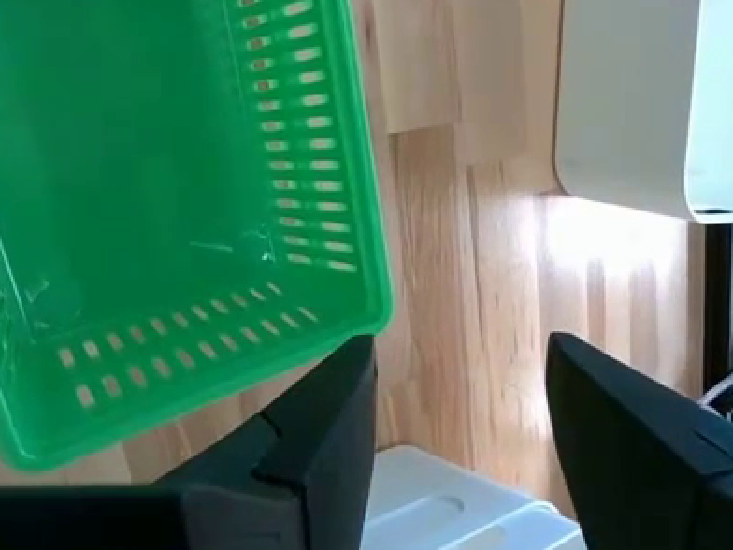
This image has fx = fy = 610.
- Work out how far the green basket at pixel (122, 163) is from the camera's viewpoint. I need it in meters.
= 0.211
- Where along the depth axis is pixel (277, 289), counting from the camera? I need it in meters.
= 0.232
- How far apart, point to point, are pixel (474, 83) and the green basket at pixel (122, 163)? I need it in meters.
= 0.169
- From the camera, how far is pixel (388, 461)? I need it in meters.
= 0.286
